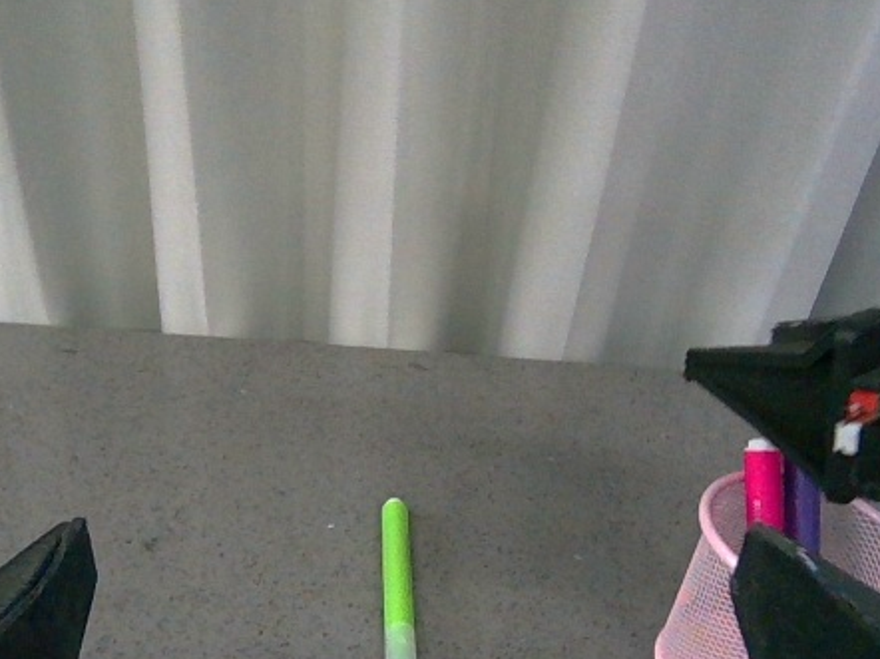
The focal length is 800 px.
Is 60 cm more than the distance from the fingertips to the pink pen at x=765, y=500?
[A] No
[B] Yes
B
